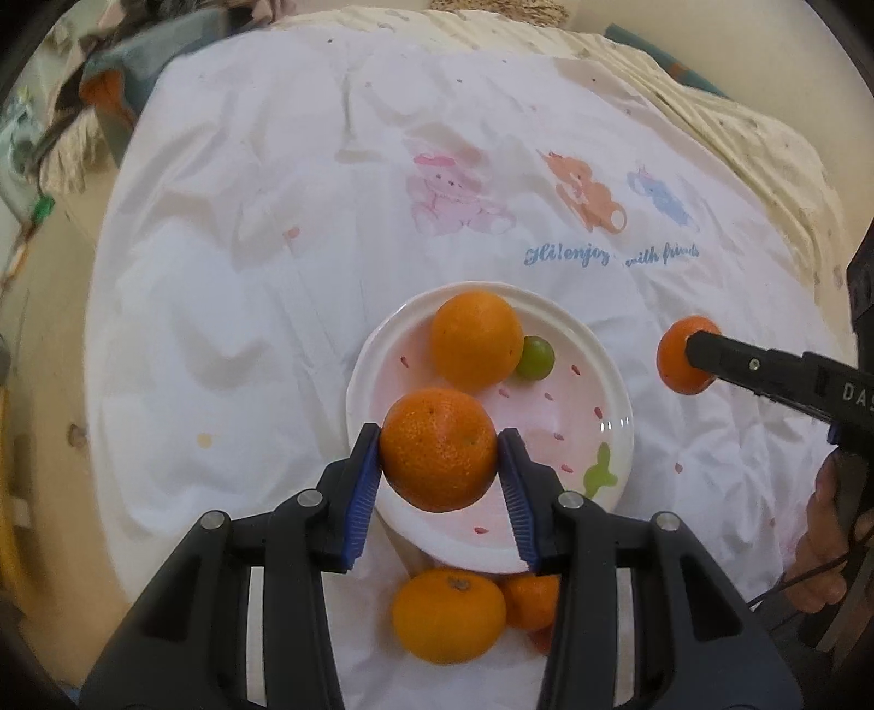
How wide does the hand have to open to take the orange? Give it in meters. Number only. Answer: 0.038
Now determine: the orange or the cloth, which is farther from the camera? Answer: cloth
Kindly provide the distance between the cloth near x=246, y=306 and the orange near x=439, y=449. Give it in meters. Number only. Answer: 0.186
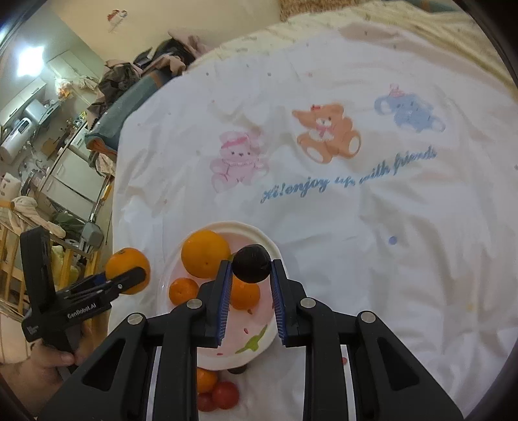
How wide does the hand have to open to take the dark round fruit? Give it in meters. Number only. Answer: 0.024
